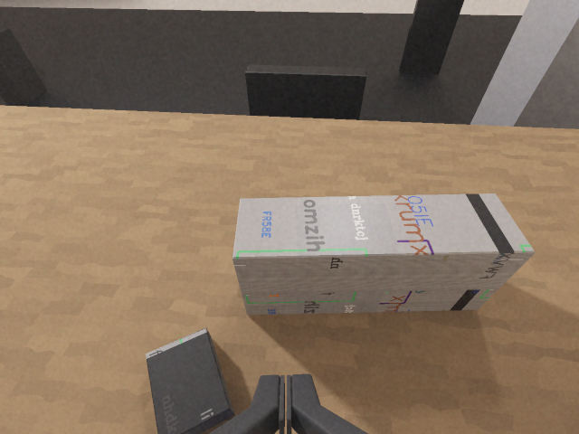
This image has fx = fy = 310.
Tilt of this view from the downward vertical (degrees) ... 42°
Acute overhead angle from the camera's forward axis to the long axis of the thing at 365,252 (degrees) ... 90°
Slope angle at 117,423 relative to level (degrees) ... 0°
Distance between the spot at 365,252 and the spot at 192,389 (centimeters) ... 12.9 centimetres
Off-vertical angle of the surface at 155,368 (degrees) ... 90°
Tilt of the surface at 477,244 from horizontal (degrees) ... 0°
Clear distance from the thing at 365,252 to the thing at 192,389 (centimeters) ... 2.9 centimetres
